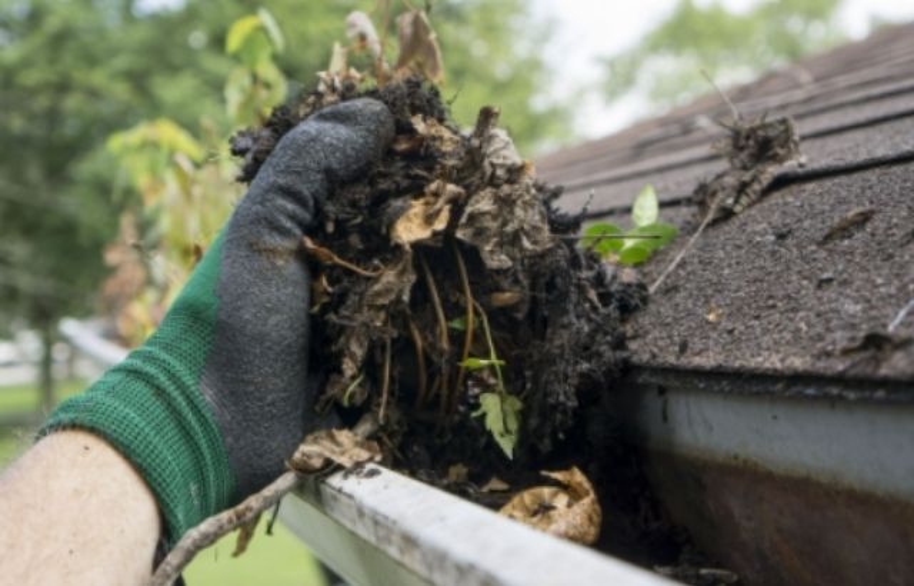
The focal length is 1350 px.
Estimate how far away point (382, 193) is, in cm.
52.2
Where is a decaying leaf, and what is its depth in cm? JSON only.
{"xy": [503, 202], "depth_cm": 50.0}
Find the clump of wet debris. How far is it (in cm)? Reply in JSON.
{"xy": [453, 290], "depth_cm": 51.1}
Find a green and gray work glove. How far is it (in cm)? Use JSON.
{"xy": [234, 335], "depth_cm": 50.7}
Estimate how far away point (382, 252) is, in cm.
51.1
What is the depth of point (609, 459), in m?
0.51
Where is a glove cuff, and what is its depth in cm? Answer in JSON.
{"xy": [164, 410], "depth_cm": 49.4}
